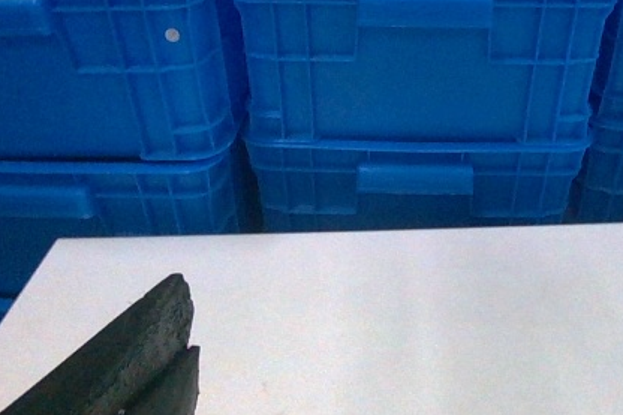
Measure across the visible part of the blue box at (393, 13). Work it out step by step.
Real size ≈ 28.8 cm
Opposite edges: (241, 13), (608, 13)
Apparent size = 608 - 241 = 367 px
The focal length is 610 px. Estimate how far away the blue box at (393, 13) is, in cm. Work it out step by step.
Distance from the camera = focal length · real size / apparent size = 610 · 28.8 / 367 = 47.9 cm
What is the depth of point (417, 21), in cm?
45.7
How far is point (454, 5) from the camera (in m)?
0.45
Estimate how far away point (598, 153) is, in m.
0.58
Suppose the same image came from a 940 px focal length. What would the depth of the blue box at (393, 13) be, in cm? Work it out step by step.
Distance from the camera = focal length · real size / apparent size = 940 · 28.8 / 367 = 73.8 cm
